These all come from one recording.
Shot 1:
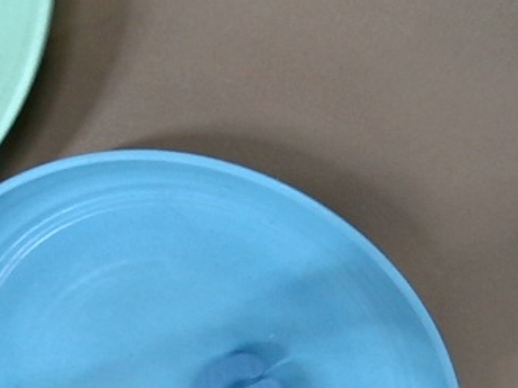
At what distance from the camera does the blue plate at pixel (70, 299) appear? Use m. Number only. 0.222
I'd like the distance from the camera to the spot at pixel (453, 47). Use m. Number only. 0.191
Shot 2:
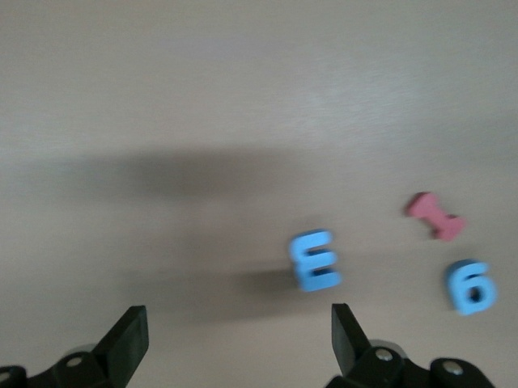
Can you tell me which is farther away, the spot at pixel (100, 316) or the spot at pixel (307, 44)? spot at pixel (100, 316)
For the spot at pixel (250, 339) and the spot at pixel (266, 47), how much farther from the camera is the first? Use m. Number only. 0.028
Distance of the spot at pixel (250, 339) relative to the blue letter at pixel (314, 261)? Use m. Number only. 0.071
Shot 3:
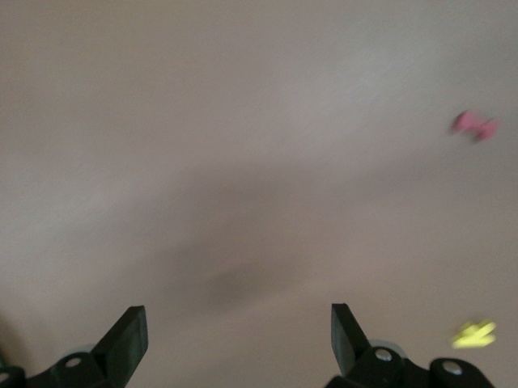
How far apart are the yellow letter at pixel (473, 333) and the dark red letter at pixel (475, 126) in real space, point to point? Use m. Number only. 0.209
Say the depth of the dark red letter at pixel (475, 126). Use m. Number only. 0.288
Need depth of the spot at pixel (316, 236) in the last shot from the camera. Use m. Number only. 0.314
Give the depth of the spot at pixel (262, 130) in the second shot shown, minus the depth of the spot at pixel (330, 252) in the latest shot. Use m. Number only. -0.127
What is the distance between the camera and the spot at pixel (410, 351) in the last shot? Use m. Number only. 0.327
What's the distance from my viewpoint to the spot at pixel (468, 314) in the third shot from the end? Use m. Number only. 0.208
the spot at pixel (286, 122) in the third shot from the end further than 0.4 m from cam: No
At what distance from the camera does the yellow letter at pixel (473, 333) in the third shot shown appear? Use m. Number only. 0.319
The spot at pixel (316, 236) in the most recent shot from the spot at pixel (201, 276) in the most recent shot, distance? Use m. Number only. 0.128
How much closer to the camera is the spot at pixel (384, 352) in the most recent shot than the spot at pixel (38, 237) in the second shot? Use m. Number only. 0.099
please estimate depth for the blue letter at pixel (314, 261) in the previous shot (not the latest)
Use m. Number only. 0.195
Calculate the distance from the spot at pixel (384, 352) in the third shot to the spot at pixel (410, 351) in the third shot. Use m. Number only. 0.276
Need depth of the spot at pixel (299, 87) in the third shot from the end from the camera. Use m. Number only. 0.200
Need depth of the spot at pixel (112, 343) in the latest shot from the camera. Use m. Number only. 0.114
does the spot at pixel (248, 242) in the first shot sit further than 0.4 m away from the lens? No
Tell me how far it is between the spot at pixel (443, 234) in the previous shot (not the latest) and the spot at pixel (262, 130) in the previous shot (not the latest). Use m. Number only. 0.127
